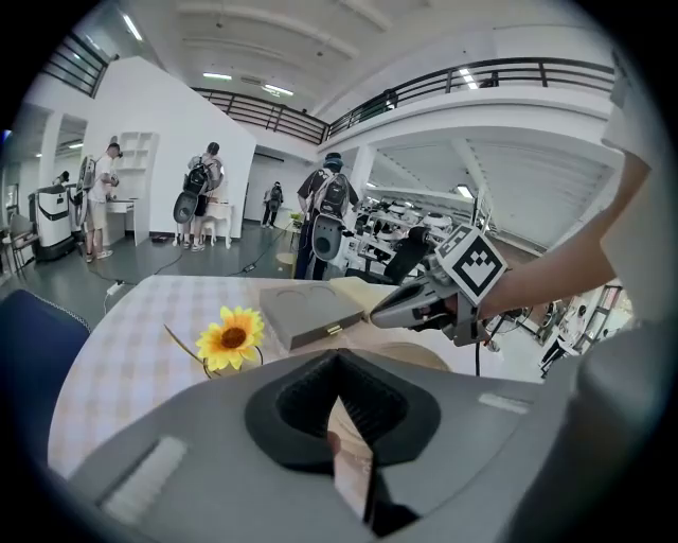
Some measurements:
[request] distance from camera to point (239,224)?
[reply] 273 cm
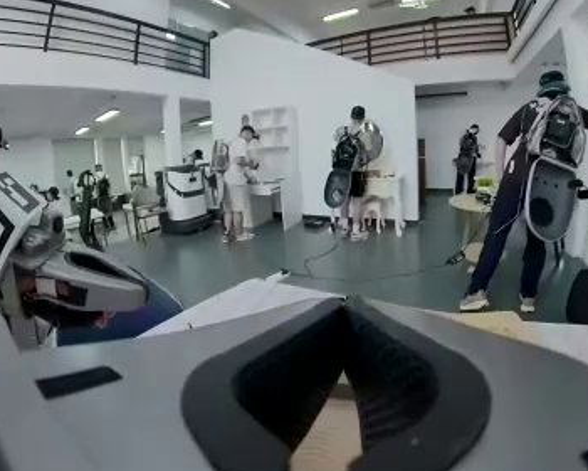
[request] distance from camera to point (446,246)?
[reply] 254 cm
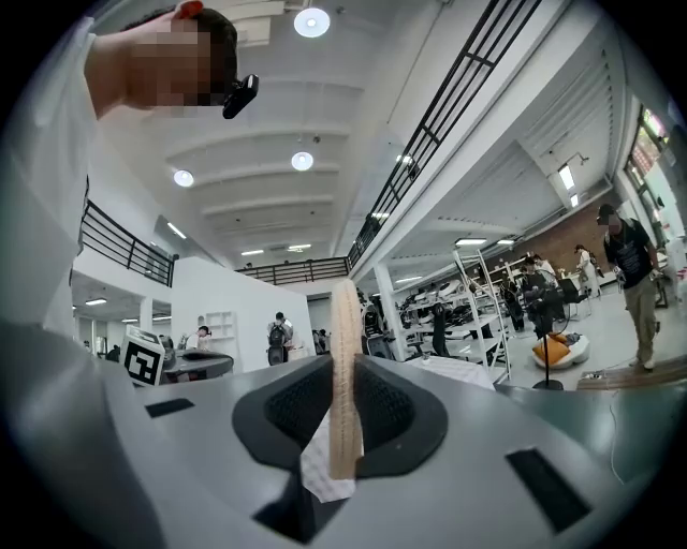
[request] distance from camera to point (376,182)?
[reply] 580 cm
